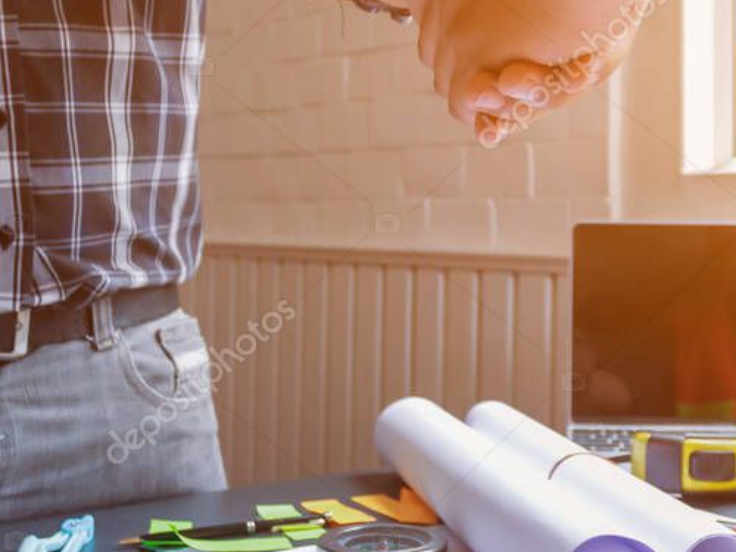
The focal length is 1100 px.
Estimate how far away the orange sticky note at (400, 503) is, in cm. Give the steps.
Edge pixels: (350, 500), (439, 520)
Actual size parallel to the image plane ≈ 7.8 cm
Apparent size = √((439 − 350)² + (520 − 500)²) = 91 px
Distance from the camera = focal length × actual size / apparent size = 1100 × 7.8 / 91 = 94.3 cm
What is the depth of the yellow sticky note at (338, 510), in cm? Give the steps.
Edge pixels: (301, 503), (377, 520)
Actual size parallel to the image plane ≈ 6.6 cm
Apparent size = √((377 − 301)² + (520 − 503)²) = 78 px
Distance from the camera = focal length × actual size / apparent size = 1100 × 6.6 / 78 = 93.1 cm
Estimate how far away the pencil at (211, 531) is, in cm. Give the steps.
Edge pixels: (121, 544), (325, 517)
Actual size parallel to the image plane ≈ 16.0 cm
Apparent size = √((325 − 121)² + (544 − 517)²) = 206 px
Distance from the camera = focal length × actual size / apparent size = 1100 × 16.0 / 206 = 85.4 cm
